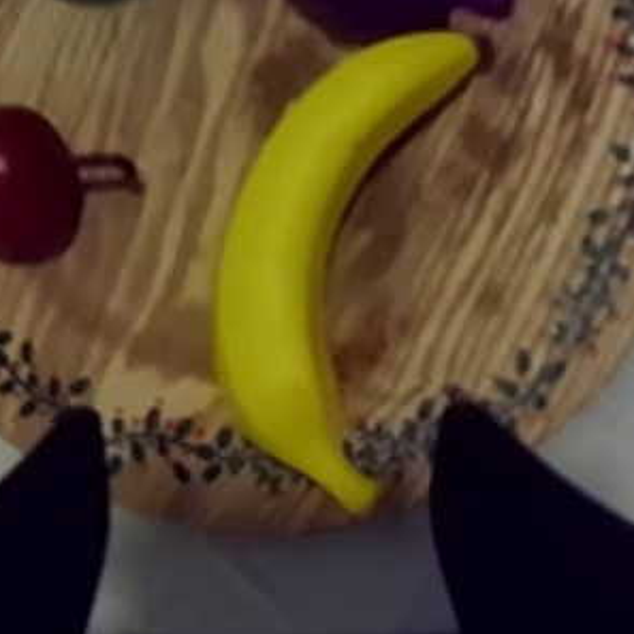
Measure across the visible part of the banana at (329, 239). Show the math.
Real size: about 14.1 cm
Edge pixels: (280, 459), (374, 45)
Size in pixels = sqrt((374 - 280)^2 + (459 - 45)^2) = 425 px
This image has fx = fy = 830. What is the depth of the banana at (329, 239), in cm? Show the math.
Distance from the camera = focal length * real size / size in pixels = 830 * 14.1 / 425 = 27.5 cm
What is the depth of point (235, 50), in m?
0.312
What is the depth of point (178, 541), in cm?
28.9
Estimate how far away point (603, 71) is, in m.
0.272
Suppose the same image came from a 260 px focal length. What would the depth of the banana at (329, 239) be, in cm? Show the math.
Distance from the camera = focal length * real size / size in pixels = 260 * 14.1 / 425 = 8.6 cm
